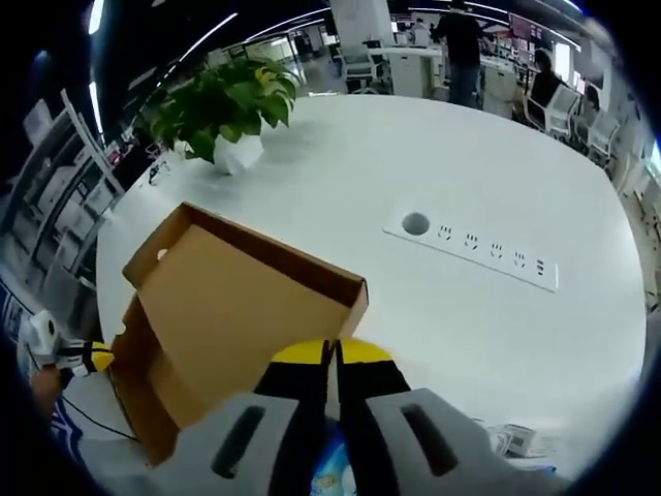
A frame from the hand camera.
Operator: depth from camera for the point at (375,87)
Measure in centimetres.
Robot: 246.9 cm.
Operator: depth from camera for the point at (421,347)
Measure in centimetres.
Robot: 20.3 cm.
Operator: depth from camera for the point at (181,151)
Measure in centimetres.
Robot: 76.4 cm.
